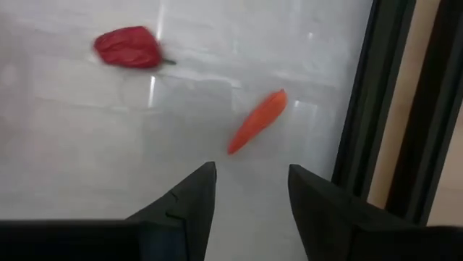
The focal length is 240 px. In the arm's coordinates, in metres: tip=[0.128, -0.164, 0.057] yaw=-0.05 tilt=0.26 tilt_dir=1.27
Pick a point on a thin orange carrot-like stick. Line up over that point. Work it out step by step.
Thin orange carrot-like stick: at (257, 122)
Spot straight below the gripper: (243, 148)
Offset right in the picture ~ 0.009 m
Offset up in the picture ~ 0.018 m
Picture right, in the arm's axes = (cos(yaw), sin(yaw)) = (cos(-0.05), sin(-0.05)) = (0.999, -0.050)
Picture up, in the arm's axes = (-sin(yaw), cos(yaw)) = (0.050, 0.999)
Move = offset right * picture right + offset up * picture up = 0.009 * (0.999, -0.050) + 0.018 * (0.050, 0.999) = (0.010, 0.018) m
Goal = tip + move = (0.128, -0.164) + (0.010, 0.018) = (0.138, -0.146) m
Distance to move = sqrt(0.010**2 + 0.018**2) = 0.021 m
Already lined up (within 0.02 m)? 0.021 >= 0.02, so no
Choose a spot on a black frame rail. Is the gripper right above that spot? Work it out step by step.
Black frame rail: at (369, 101)
Spot straight below the gripper: (243, 148)
Offset right in the picture ~ 0.089 m
Offset up in the picture ~ 0.034 m
Picture right, in the arm's axes = (cos(yaw), sin(yaw)) = (cos(-0.05), sin(-0.05)) = (0.999, -0.050)
Picture up, in the arm's axes = (-sin(yaw), cos(yaw)) = (0.050, 0.999)
Move = offset right * picture right + offset up * picture up = 0.089 * (0.999, -0.050) + 0.034 * (0.050, 0.999) = (0.091, 0.030) m
Goal = tip + move = (0.128, -0.164) + (0.091, 0.030) = (0.219, -0.134) m
Distance to move = sqrt(0.091**2 + 0.030**2) = 0.096 m
Lined up (within 0.02 m)? 0.096 >= 0.02, so no
